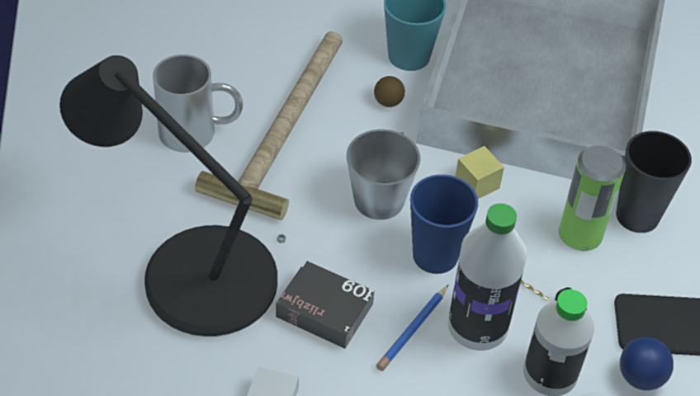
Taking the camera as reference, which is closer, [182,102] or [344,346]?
[344,346]

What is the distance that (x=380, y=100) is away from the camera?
1.615 m

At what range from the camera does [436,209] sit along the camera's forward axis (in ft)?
4.809

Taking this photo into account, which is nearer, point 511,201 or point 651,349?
point 651,349

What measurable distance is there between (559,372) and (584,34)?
0.576 metres

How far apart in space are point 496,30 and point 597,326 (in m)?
0.481

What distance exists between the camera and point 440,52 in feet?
5.297

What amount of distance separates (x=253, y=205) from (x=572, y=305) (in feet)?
1.349

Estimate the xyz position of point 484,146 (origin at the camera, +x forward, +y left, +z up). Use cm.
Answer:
(154.6, -16.2, 6.2)

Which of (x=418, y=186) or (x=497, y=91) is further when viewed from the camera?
(x=497, y=91)

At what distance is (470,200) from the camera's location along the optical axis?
1.426 metres

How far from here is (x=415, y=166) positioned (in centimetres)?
148.1

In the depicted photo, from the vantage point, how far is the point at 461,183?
56.28 inches

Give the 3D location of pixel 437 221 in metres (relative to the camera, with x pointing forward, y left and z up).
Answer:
(1.480, -0.102, -0.027)

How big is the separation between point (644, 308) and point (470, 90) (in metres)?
0.383

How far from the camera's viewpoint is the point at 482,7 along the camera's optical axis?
5.772 feet

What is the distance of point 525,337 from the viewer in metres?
1.419
